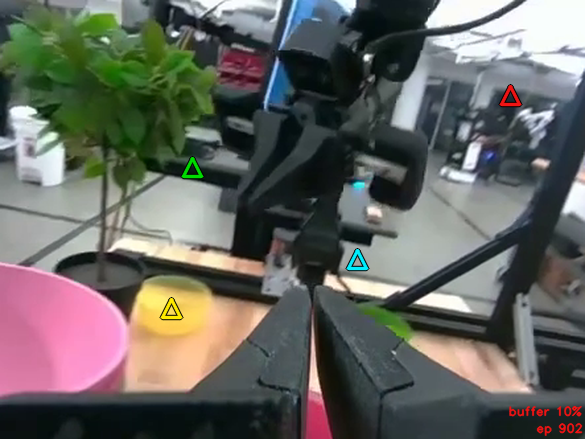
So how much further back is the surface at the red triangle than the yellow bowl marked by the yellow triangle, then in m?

3.95

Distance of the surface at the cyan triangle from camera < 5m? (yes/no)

Yes

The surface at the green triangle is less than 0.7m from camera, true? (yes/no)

No

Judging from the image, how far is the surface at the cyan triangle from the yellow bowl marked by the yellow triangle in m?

2.58

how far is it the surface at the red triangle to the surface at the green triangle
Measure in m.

4.46

